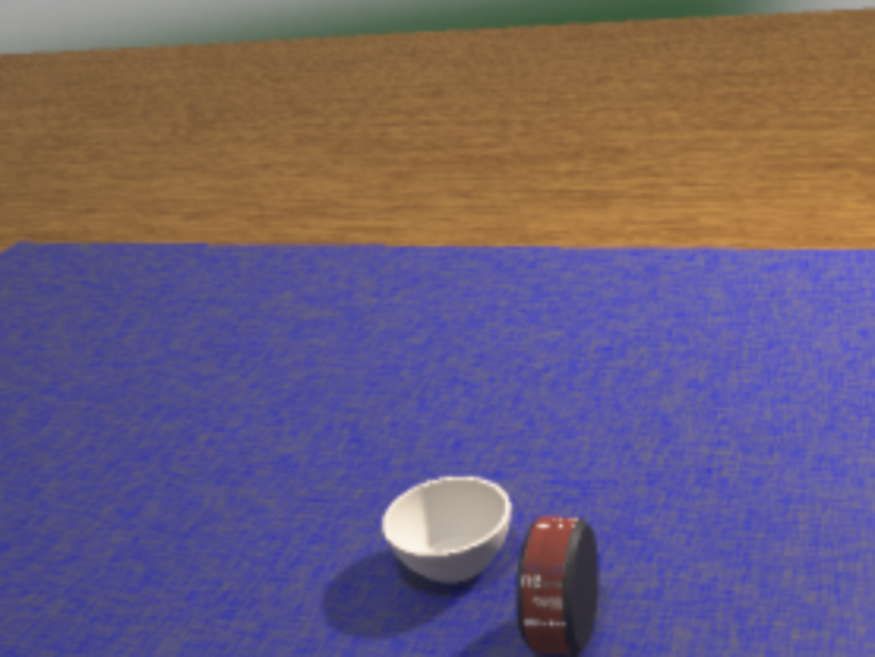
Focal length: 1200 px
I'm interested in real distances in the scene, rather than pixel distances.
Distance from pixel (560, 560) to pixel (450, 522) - 18.2 cm
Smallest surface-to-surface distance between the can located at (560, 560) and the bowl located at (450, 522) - 4.1 cm
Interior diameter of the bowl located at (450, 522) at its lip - 8.5 cm
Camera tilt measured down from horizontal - 27 degrees
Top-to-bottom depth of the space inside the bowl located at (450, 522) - 3.9 cm
